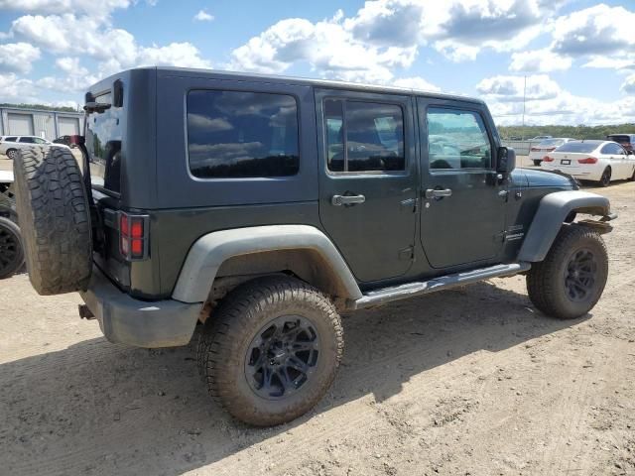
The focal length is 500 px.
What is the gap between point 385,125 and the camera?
3.38 meters

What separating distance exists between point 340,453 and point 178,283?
1.28 m

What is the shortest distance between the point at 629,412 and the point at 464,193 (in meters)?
1.78

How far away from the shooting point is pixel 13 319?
4539 mm

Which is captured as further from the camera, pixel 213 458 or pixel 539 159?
pixel 539 159

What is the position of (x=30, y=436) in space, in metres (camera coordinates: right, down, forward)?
(-1.63, 1.13, 2.82)

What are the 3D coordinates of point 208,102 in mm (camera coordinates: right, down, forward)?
(-579, -722, 2641)

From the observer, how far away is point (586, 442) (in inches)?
109

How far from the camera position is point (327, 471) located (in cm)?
257

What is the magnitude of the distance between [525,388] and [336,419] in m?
1.34

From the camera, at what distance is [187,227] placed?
257 centimetres

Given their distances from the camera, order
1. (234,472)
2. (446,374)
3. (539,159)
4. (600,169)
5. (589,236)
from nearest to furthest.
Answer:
(234,472) → (446,374) → (589,236) → (600,169) → (539,159)

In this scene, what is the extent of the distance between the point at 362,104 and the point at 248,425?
6.99 ft

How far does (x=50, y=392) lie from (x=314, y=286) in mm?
1893

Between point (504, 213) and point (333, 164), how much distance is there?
1806mm

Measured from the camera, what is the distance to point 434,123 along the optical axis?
3639 millimetres

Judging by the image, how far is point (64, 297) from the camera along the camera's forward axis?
201 inches

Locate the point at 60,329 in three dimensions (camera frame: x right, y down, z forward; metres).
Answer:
(-2.25, 0.80, 4.34)

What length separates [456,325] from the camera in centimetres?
450

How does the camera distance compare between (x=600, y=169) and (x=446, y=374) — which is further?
(x=600, y=169)

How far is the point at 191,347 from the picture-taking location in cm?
397

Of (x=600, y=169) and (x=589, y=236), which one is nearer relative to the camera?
(x=589, y=236)

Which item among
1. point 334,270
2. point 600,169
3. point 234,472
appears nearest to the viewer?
point 234,472
